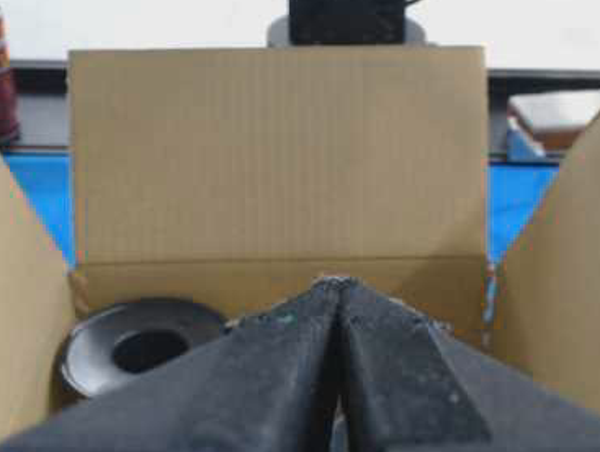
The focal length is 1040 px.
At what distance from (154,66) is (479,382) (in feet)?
1.29

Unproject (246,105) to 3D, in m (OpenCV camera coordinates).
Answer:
(-0.025, -0.055, 0.478)

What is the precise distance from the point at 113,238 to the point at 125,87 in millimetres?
72

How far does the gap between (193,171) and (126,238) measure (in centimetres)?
4.7

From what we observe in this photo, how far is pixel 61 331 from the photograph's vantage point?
1.598 ft

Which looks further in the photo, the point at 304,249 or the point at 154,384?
the point at 304,249

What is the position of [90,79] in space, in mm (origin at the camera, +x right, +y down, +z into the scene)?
(-95, -66, 477)

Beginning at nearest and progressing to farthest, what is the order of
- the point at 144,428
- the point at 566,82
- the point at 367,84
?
the point at 144,428 < the point at 367,84 < the point at 566,82

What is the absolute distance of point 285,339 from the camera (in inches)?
4.58

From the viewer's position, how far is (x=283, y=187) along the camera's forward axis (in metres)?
0.49

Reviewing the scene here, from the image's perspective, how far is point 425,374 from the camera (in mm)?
103

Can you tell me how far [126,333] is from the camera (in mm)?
479

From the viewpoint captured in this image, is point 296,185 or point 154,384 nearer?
point 154,384

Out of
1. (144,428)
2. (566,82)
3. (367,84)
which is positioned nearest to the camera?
(144,428)

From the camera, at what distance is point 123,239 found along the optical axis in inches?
19.57

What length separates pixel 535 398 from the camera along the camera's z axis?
94mm

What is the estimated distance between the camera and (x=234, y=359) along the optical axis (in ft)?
0.35

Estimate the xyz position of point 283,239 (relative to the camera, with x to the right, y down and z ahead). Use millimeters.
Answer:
(-8, 7, 493)

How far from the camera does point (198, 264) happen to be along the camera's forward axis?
499mm

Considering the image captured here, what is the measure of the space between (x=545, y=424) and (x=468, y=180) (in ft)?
1.32

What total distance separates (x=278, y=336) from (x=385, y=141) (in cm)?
36.7

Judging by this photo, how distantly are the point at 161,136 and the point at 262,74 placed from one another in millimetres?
55

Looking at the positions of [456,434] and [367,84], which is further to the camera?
[367,84]
